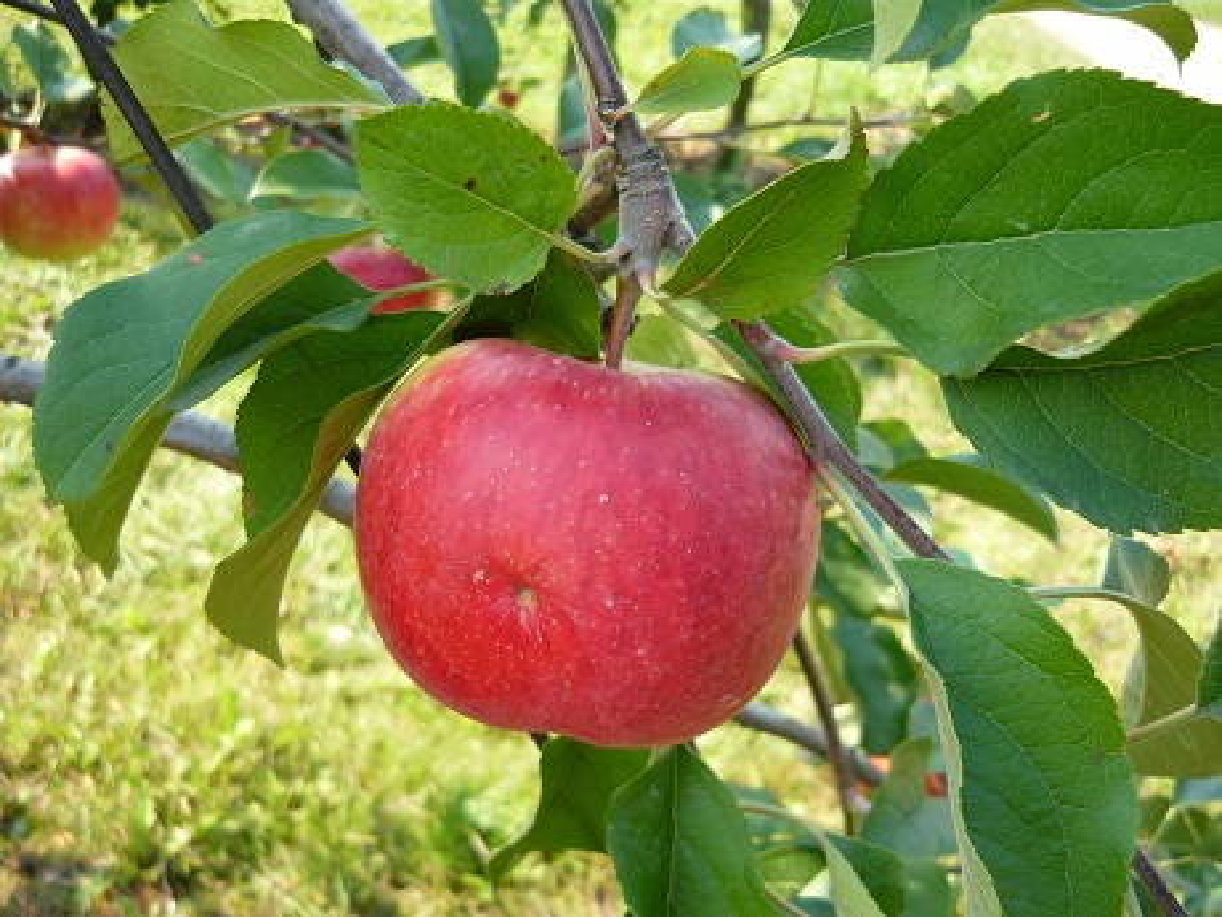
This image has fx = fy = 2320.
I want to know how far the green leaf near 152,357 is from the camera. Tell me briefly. Somewhere near 15.1 inches.
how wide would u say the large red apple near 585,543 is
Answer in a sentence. It's about 3.0 inches across.
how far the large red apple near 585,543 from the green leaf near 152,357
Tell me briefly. About 3.1 inches apart.
